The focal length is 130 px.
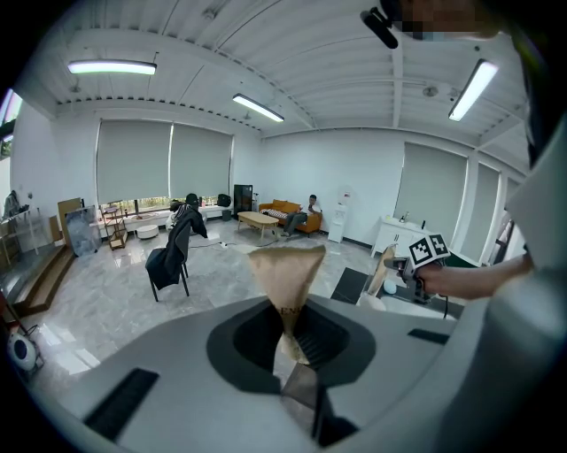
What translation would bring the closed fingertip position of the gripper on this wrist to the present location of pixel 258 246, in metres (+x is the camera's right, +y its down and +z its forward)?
(-0.474, 0.287, 2.293)

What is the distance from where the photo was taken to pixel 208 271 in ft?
5.17

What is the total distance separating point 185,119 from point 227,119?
3.776 ft

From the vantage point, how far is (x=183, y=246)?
978mm

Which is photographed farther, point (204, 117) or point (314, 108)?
point (204, 117)

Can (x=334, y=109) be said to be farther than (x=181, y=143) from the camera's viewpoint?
No

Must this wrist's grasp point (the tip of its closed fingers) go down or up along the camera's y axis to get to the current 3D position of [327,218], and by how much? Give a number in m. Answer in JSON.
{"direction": "up", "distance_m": 0.284}

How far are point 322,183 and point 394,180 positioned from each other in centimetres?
169.1

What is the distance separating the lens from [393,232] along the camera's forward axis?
2064 millimetres

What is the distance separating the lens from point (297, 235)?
3.11 meters

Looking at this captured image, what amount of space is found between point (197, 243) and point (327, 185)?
316.8cm

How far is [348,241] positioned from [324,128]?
2867 millimetres

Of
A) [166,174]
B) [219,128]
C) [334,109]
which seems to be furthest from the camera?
[219,128]

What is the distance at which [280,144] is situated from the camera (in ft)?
12.33

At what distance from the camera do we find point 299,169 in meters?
3.55

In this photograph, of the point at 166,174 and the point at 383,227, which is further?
the point at 166,174

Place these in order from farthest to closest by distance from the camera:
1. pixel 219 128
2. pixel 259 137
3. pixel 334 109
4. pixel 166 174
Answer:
pixel 259 137 → pixel 219 128 → pixel 166 174 → pixel 334 109

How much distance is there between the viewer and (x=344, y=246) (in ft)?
9.17

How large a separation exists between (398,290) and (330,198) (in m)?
3.01

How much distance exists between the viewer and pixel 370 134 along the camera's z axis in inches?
91.11

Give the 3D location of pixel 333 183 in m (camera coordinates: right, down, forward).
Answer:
(1.220, -1.090, 3.078)

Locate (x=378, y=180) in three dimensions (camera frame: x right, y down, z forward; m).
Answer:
(2.058, -1.041, 2.454)

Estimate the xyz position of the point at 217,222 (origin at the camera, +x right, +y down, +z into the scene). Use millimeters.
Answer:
(-1820, -148, 3455)

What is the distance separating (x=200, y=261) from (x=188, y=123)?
11.022 ft

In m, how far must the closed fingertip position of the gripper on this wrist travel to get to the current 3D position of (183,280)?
1.43

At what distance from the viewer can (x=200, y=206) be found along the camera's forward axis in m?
3.44

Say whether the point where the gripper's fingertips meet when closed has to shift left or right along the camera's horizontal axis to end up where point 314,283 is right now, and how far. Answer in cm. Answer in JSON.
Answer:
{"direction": "right", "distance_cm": 38.5}
